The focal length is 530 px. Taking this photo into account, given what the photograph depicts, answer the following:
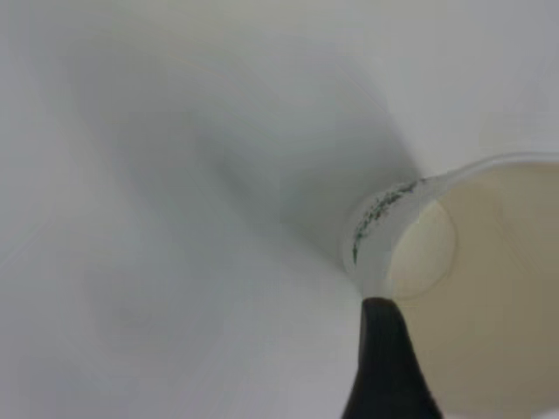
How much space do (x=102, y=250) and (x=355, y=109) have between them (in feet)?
0.50

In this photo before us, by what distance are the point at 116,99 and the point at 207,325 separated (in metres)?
0.13

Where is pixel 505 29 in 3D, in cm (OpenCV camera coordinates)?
(11.9, -10.2, 29.4)

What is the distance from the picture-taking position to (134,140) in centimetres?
27.2

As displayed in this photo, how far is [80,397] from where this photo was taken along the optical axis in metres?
0.28

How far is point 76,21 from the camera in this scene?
0.869ft

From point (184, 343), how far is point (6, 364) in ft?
0.29

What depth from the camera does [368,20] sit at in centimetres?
28.4

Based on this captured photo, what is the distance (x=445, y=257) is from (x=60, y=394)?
0.22m

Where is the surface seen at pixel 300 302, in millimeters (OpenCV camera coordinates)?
(8, 48, 294)

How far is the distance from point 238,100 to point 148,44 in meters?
0.05

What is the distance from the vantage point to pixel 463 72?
29.3 centimetres

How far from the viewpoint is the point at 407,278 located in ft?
0.97

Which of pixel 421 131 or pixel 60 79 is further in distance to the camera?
pixel 421 131

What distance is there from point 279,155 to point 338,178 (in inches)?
1.36

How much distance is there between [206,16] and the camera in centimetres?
27.2

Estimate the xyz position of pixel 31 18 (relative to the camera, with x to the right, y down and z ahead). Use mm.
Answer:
(-123, -96, 262)

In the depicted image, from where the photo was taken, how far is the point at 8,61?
0.26 m

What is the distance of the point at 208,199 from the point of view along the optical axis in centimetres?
28.1
